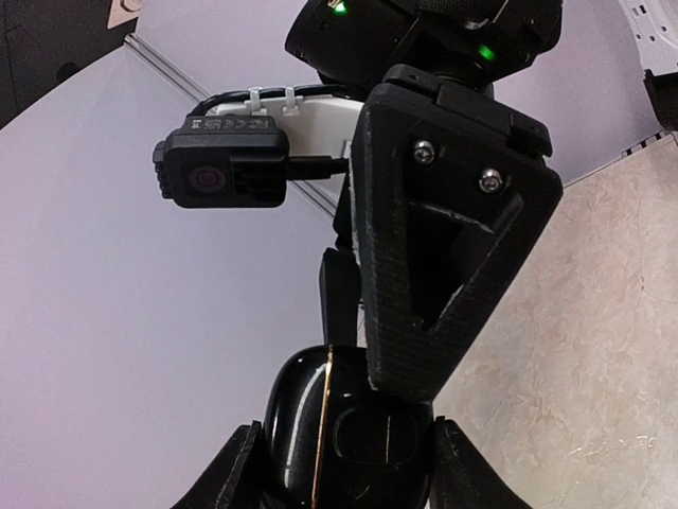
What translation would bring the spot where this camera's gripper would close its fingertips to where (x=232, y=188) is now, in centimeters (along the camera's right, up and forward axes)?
(-4.5, 7.8, 5.1)

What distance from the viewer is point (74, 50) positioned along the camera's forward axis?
1.921 meters

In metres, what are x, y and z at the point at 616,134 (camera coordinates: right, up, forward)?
(0.465, 0.204, 0.489)

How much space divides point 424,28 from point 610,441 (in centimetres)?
34.4

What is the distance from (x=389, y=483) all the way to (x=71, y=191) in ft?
2.634

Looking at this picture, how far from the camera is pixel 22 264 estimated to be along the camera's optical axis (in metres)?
0.529

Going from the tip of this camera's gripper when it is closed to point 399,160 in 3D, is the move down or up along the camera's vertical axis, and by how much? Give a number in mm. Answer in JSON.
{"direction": "up", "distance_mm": 75}

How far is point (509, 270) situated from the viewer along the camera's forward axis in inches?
3.72

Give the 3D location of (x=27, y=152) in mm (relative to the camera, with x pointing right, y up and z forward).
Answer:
(-665, 219, 580)

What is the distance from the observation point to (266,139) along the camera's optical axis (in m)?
0.133

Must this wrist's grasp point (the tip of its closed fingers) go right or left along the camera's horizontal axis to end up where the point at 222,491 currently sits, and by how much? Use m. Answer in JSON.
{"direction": "left", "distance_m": 0.024}

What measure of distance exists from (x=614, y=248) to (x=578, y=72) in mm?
294

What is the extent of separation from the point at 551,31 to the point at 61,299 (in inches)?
30.62

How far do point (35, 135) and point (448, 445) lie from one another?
915 millimetres

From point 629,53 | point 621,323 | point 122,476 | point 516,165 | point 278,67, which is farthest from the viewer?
point 278,67

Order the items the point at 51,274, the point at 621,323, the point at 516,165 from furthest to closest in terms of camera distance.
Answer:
the point at 51,274 > the point at 621,323 > the point at 516,165

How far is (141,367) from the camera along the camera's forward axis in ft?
1.983

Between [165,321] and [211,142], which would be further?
[165,321]

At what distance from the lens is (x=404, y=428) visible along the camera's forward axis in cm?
8.2

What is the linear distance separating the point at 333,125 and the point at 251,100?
3.5 cm

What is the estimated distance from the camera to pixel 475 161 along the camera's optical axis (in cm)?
9.7

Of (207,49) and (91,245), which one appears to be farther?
(207,49)

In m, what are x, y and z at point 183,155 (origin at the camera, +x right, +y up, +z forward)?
(-0.059, 0.037, 0.129)

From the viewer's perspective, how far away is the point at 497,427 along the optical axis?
14.05 inches

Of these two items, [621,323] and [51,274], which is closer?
[621,323]

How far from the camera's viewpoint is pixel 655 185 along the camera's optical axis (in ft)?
1.183

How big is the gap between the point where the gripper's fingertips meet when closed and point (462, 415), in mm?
379
